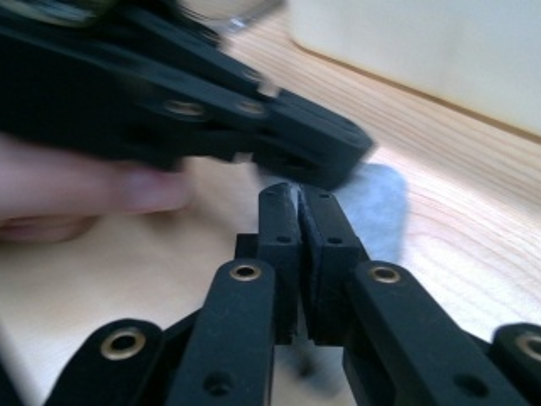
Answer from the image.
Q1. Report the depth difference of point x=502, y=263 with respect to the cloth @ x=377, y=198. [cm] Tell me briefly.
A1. Around 2.4 centimeters deeper.

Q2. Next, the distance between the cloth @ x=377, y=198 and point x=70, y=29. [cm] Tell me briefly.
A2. About 9.8 centimeters apart.

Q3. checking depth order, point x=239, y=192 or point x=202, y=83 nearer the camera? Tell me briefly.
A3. Should be point x=202, y=83.

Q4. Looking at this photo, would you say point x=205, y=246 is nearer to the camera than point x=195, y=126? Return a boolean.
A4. False

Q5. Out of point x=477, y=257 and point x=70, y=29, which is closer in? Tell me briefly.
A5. I'd say point x=70, y=29.

